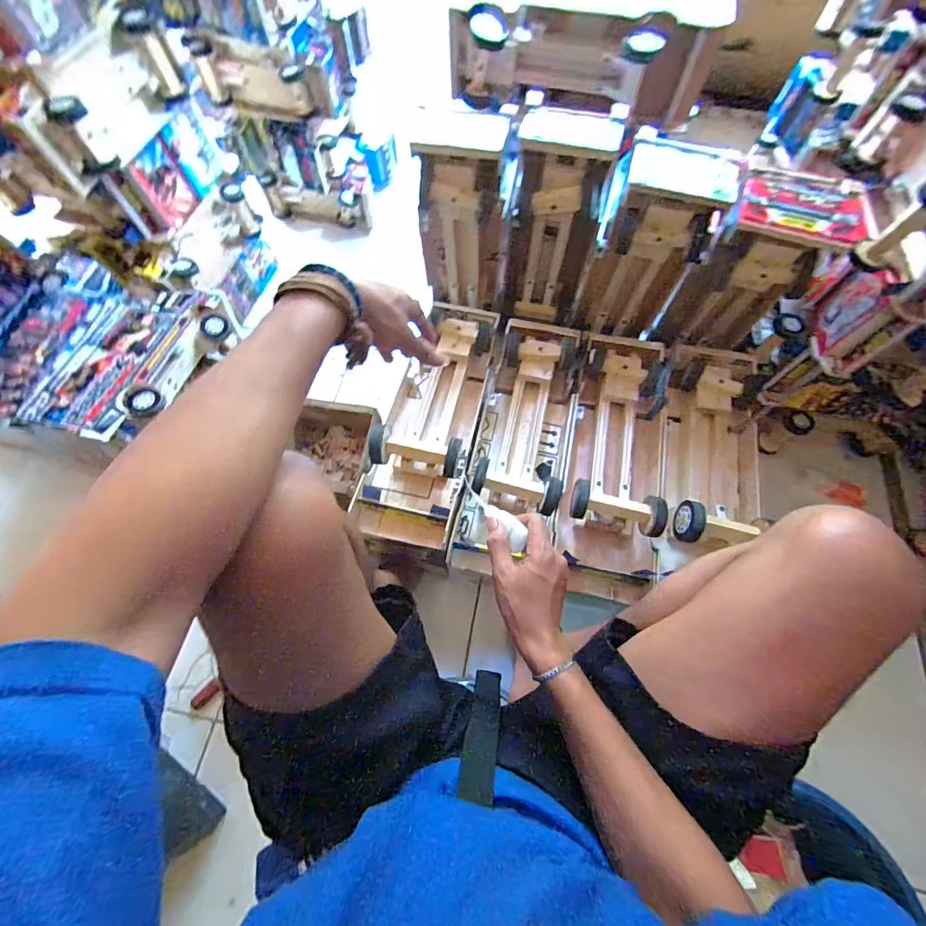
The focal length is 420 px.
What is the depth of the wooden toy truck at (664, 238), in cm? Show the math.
Opposite edges: (654, 138), (654, 338)
Physical span ≈ 34.3 cm
Apparent span = 338 − 138 = 200 px
Distance from the camera = focal length × physical span ÷ apparent span = 420 × 34.3 ÷ 200 = 72.0 cm
